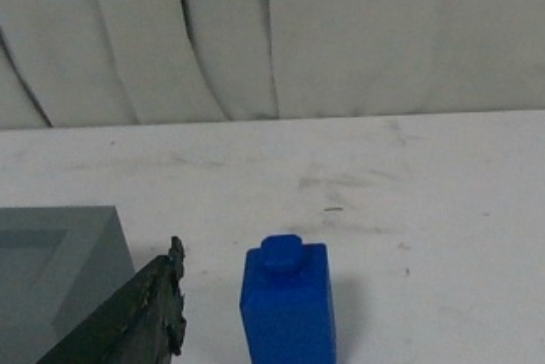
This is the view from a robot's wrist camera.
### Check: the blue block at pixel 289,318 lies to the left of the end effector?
Yes.

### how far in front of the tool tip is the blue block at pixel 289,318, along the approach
0.171 m.

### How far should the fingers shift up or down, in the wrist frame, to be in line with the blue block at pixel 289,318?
Estimate: 0.200 m down.

